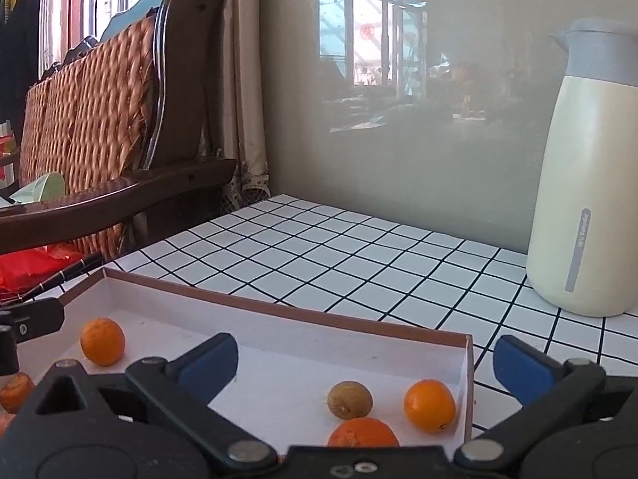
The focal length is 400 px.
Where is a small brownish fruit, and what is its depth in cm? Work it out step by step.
Location: (348, 399)
Edge pixels: (327, 404), (371, 395)
Size in pixels = √((371 - 327)² + (404 - 395)²) = 45 px
Physical size ≈ 2.7 cm
Distance from the camera = focal length × physical size / size in pixels = 400 × 2.7 / 45 = 24.0 cm
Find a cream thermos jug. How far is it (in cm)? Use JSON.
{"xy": [605, 166], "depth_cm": 28.6}
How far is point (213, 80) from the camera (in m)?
0.63
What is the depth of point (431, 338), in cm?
25.4
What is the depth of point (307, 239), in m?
0.50
